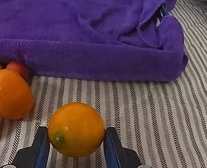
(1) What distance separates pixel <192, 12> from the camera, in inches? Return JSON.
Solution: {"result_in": 12.0}
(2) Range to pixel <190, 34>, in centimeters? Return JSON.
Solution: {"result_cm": 25.5}
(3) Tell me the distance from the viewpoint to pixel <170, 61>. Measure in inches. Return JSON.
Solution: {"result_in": 6.4}
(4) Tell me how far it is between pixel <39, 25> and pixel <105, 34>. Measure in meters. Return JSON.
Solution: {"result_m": 0.086}
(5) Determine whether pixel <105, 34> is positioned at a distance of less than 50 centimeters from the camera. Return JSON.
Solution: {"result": true}
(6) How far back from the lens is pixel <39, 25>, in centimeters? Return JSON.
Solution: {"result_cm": 23.2}
